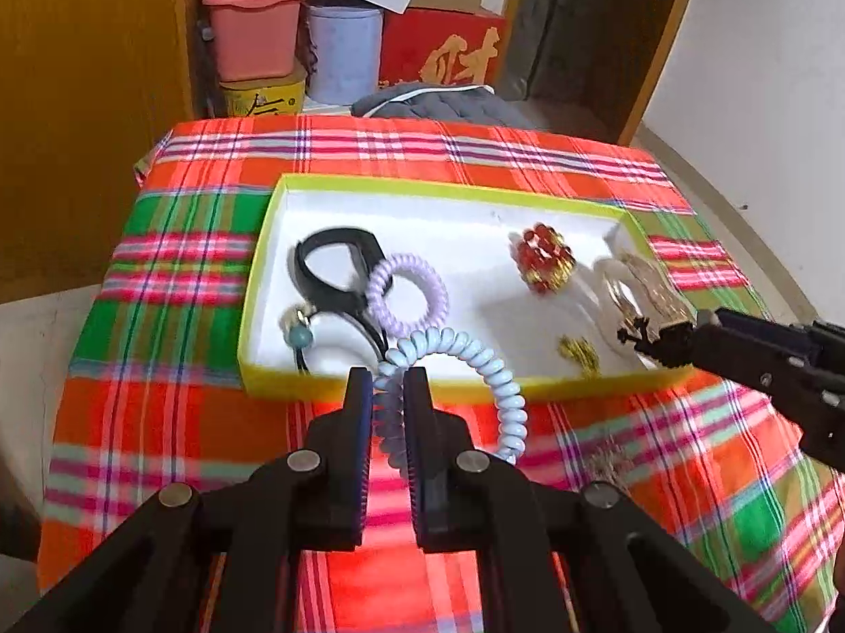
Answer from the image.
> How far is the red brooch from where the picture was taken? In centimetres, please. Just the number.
27.5
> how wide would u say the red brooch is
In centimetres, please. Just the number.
3.7
